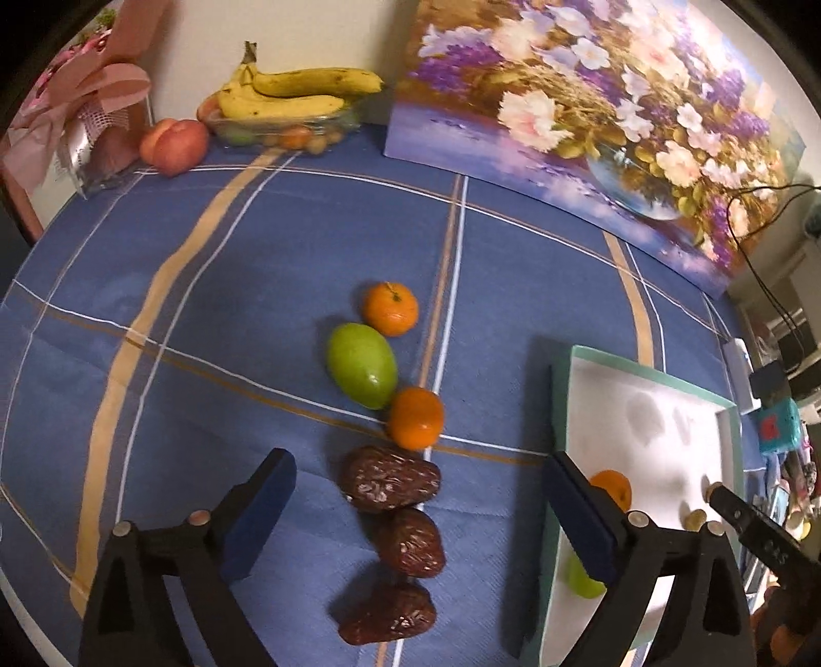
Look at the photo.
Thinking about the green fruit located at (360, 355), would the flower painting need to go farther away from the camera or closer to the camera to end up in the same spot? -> closer
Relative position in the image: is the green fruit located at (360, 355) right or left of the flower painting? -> left
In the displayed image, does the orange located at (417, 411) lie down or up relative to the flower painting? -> down
